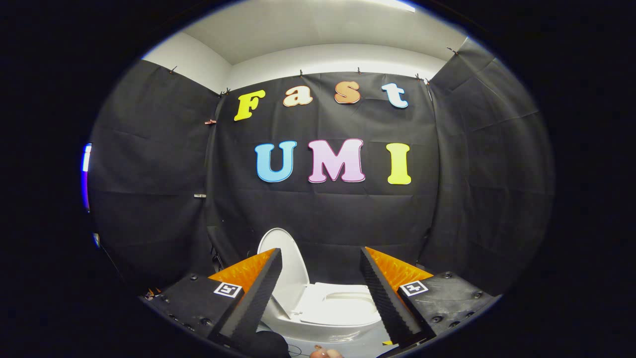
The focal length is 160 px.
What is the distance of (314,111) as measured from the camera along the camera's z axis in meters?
1.060

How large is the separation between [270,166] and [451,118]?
1375mm

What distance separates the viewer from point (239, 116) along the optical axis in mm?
1134

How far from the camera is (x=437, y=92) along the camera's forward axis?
0.877 m

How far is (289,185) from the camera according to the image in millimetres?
1011

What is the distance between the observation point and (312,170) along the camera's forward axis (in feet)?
3.280

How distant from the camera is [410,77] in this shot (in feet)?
3.316

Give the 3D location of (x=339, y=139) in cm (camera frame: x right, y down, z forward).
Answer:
(10.3, -34.0, 100.7)

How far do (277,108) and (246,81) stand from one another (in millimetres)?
764

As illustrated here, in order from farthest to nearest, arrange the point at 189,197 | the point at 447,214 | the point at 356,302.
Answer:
the point at 189,197 > the point at 447,214 > the point at 356,302

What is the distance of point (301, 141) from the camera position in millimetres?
1032

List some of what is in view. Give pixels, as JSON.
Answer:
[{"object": "white toilet", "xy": [333, 311]}]

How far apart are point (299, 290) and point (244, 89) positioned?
73.07 inches

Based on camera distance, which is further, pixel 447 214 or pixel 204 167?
pixel 204 167

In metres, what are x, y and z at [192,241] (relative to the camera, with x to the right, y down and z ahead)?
(-0.980, 0.482, 0.851)

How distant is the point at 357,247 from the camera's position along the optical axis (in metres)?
0.938

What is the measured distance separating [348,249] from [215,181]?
112.5 centimetres

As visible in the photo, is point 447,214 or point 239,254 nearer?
point 447,214
